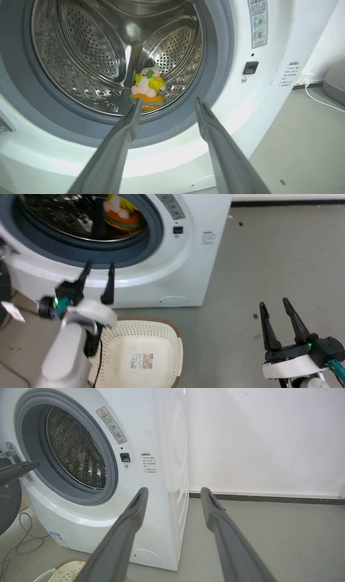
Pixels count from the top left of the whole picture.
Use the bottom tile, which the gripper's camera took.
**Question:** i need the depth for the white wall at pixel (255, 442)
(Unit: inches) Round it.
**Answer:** 27 in

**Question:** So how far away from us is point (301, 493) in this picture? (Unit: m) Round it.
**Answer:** 0.74 m

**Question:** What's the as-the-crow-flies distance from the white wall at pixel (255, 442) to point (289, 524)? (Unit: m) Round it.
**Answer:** 0.46 m

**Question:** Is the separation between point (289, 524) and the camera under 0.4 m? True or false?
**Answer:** false

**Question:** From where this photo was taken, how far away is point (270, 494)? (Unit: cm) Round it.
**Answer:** 78 cm

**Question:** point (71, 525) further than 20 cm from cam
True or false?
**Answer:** true

